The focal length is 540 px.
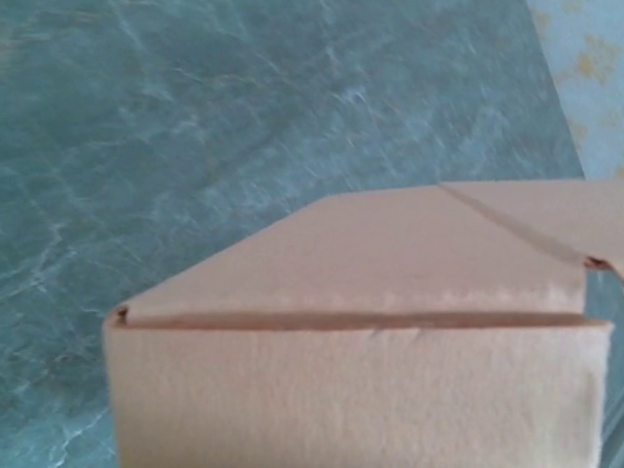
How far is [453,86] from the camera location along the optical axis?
45.2 cm

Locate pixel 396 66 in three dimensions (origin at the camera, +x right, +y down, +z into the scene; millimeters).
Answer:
(63, -123, 403)

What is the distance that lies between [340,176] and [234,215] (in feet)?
0.28

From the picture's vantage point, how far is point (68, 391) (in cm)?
20.8

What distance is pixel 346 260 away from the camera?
6.0 cm

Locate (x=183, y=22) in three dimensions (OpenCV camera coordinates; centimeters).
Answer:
(-6.5, -10.8, 28.8)

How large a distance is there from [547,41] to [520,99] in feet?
0.53

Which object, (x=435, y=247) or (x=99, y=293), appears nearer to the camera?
(x=435, y=247)

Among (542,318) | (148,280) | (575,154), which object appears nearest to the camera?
(542,318)

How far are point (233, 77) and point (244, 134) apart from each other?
3.2cm

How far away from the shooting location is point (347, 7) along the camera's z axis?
0.38m

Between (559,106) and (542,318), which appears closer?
(542,318)

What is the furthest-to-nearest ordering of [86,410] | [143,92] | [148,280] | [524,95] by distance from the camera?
[524,95]
[143,92]
[148,280]
[86,410]

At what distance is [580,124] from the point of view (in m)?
0.62

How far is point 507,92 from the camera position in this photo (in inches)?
20.41

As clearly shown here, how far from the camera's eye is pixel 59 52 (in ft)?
0.79

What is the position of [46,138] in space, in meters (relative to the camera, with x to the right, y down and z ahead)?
(-0.106, -0.038, 0.228)

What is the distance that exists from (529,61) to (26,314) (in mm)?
544

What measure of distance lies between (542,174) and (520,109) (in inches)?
2.67

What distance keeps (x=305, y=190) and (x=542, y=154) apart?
32.9 centimetres

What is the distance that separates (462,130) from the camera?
0.44 meters

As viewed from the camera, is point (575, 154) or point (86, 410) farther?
point (575, 154)

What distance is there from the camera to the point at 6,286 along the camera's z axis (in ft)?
0.67
